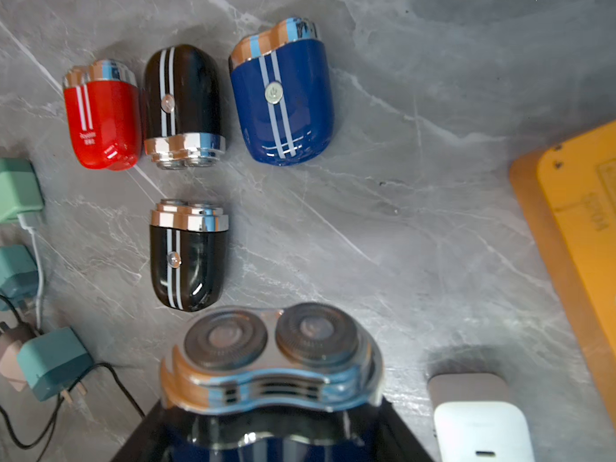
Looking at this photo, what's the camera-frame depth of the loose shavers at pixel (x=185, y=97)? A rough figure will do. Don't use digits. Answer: Eighteen centimetres.
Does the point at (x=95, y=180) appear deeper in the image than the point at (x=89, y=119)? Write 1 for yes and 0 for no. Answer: 1
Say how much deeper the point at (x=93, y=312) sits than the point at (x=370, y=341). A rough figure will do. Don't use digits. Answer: Seventeen centimetres.
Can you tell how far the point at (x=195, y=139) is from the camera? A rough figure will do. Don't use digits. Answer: Eighteen centimetres.
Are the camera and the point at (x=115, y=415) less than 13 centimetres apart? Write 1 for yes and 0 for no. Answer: 0
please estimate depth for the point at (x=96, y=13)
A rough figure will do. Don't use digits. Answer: Twenty-two centimetres.
